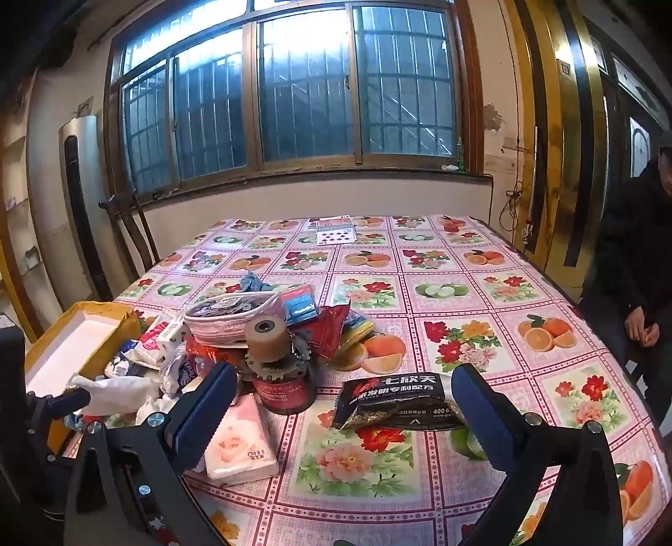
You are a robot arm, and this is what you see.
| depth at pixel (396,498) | 139 mm |
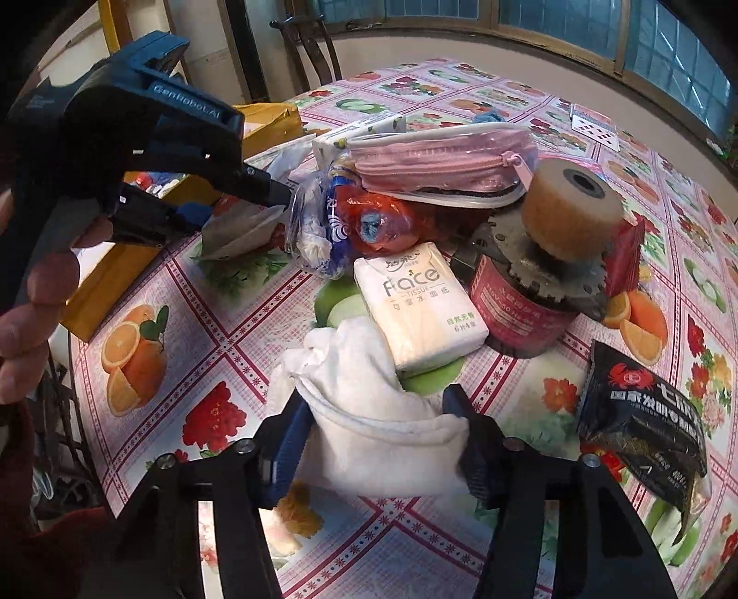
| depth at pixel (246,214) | 146 mm |
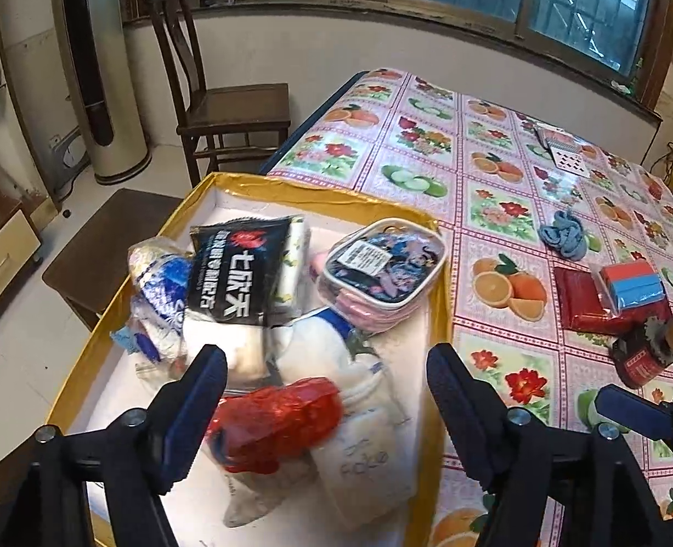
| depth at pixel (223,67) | 1389 mm |
